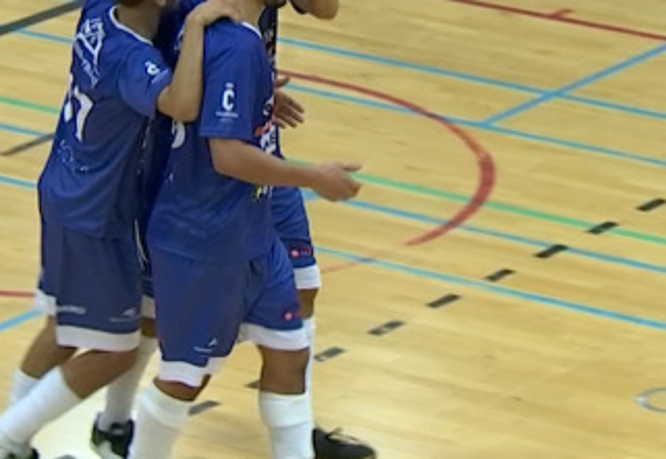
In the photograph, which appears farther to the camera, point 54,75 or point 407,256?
point 54,75

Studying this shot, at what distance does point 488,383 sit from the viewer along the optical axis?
1682 centimetres

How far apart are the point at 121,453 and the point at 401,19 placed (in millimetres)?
8023

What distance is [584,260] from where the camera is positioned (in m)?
18.7

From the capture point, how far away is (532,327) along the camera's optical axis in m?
17.6

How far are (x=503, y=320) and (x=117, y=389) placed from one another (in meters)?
2.26

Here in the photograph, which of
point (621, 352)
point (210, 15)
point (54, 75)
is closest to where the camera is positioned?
point (210, 15)

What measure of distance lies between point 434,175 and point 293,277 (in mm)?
5321

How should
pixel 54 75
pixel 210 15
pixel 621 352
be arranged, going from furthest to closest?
pixel 54 75 → pixel 621 352 → pixel 210 15

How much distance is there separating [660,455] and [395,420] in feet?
2.89

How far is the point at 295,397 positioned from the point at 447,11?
9.04 m

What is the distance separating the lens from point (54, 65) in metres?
22.4

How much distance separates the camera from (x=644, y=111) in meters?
21.5

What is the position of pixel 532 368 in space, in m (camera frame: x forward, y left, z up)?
(17.04, -0.62, -0.43)

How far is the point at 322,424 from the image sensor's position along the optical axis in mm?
16159

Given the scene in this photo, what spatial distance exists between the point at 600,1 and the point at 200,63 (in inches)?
404

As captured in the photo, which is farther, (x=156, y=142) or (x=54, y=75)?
(x=54, y=75)

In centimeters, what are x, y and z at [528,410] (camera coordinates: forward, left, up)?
(1646, -58, -54)

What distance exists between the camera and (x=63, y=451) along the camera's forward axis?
15.9 meters

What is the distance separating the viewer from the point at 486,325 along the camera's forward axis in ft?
57.9

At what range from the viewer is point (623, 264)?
61.1ft

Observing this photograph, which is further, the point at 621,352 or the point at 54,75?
the point at 54,75

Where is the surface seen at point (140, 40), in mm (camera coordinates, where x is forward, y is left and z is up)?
(14308, 502, 491)
